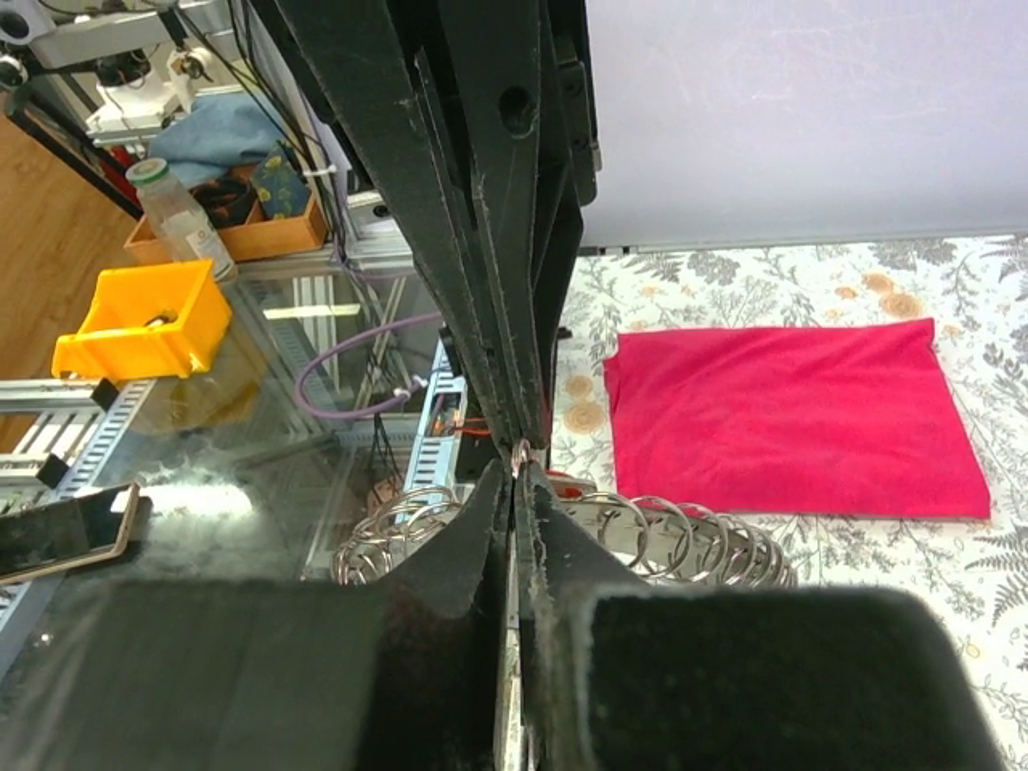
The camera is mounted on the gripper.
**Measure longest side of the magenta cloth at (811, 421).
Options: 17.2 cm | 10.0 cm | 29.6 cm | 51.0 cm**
29.6 cm

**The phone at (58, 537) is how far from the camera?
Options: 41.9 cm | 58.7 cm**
58.7 cm

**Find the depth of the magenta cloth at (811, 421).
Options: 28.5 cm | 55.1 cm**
55.1 cm

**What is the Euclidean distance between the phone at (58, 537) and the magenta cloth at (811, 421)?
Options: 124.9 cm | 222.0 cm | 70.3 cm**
70.3 cm

